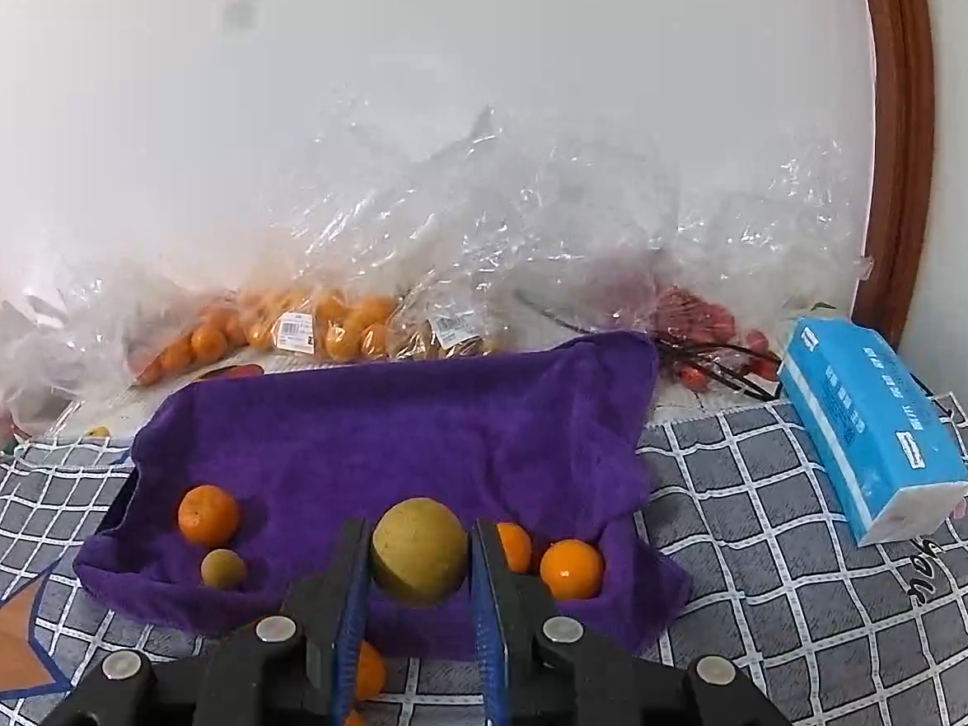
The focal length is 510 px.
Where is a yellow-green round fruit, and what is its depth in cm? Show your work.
Location: (420, 545)
Endpoints: (371, 548), (466, 555)
Apparent span = sqrt((466 - 371)^2 + (555 - 548)^2) = 95 px
True span ≈ 2.1 cm
Depth = focal length * true span / apparent span = 510 * 2.1 / 95 = 11.3 cm
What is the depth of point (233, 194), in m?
0.500
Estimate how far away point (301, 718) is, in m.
0.062
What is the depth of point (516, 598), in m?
0.085
